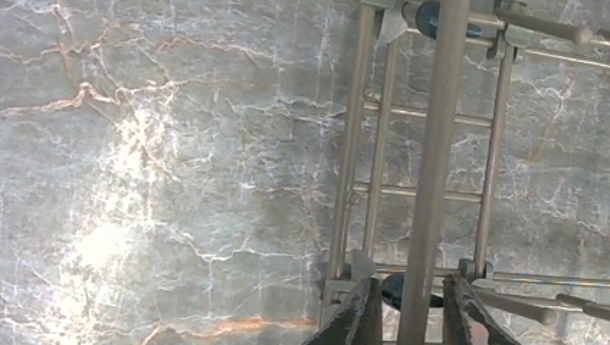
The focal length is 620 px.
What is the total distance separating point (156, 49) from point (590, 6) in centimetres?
18.1

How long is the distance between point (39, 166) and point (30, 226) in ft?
0.074

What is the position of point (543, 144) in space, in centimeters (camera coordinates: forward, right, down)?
(26.4, 10.6, -1.3)

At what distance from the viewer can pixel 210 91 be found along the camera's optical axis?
25.0 cm

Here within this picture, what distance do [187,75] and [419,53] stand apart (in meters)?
0.091

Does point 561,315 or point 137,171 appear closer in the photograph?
point 137,171

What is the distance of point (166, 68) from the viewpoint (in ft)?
0.812

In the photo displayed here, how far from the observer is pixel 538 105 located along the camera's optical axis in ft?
0.860

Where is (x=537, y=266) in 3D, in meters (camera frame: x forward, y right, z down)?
(0.269, 0.106, 0.043)

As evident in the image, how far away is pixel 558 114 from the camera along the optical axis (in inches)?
10.38

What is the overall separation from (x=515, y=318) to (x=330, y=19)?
154 millimetres

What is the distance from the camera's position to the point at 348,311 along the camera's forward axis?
0.383ft

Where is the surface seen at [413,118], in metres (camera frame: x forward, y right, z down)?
(0.258, 0.046, -0.022)

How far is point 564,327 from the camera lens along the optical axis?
10.72 inches

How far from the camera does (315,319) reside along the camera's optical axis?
26.1 cm

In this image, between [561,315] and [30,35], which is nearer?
[30,35]

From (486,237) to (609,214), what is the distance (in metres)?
0.062

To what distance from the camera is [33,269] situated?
249 mm

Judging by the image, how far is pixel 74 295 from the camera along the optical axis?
0.251 meters

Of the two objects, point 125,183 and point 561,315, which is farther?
point 561,315

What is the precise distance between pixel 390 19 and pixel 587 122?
10.0 cm
